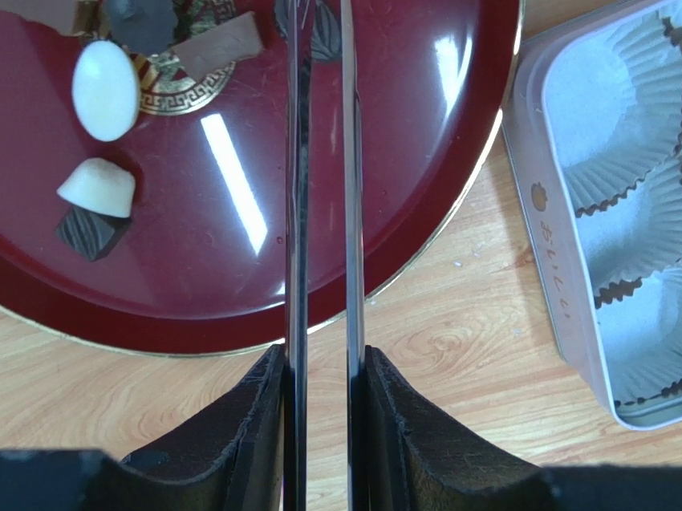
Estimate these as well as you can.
How far are the pincers' tips from the dark cube seen at [91, 231] (metres)? Number only.
=> 0.155
